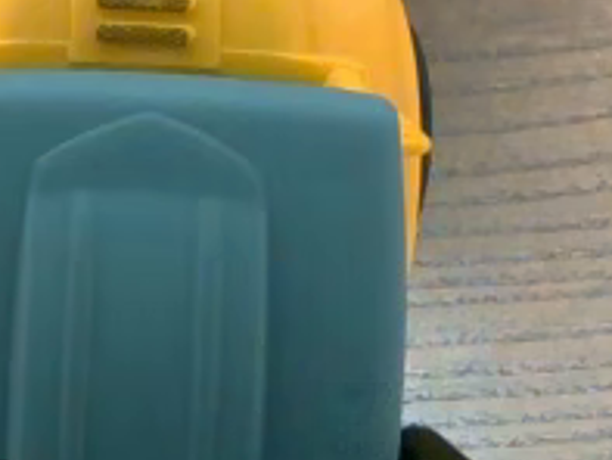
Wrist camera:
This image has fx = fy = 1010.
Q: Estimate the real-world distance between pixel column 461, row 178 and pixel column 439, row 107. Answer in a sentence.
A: The actual distance between pixel column 461, row 178 and pixel column 439, row 107 is close to 0.011 m.
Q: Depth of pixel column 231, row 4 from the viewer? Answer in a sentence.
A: In camera coordinates, pixel column 231, row 4 has a depth of 0.082 m.
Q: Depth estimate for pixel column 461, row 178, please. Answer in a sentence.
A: The z-distance from the camera to pixel column 461, row 178 is 0.147 m.
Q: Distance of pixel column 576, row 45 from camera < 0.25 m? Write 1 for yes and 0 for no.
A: 1
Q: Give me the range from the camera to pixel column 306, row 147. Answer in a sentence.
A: The camera is separated from pixel column 306, row 147 by 0.070 m.
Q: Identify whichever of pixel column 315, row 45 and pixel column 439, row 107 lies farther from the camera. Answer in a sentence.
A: Seen from the camera, of pixel column 315, row 45 and pixel column 439, row 107 the further one is pixel column 439, row 107.
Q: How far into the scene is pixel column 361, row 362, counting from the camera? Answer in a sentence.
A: Relative to the camera, pixel column 361, row 362 sits at a depth of 0.072 m.
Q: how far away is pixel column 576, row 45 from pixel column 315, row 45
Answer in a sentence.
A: The estimated distance from pixel column 576, row 45 to pixel column 315, row 45 is 0.072 m.
